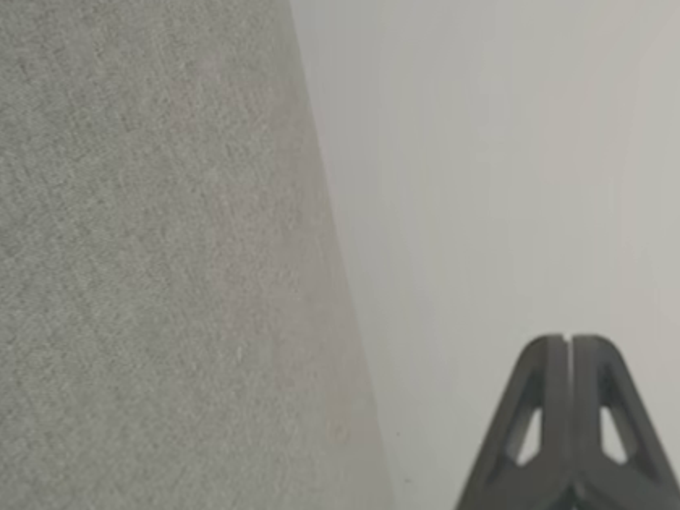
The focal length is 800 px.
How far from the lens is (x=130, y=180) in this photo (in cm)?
25.2

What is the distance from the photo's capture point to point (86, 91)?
23.4 centimetres

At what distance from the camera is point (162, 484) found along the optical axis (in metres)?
0.265

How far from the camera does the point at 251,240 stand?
0.328 metres

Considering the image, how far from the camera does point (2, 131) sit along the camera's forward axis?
8.16 inches

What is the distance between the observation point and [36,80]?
218 millimetres

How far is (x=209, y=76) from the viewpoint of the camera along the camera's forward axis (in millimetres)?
299

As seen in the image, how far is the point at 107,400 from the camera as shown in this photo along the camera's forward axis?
0.242 meters

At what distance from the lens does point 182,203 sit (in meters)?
0.279
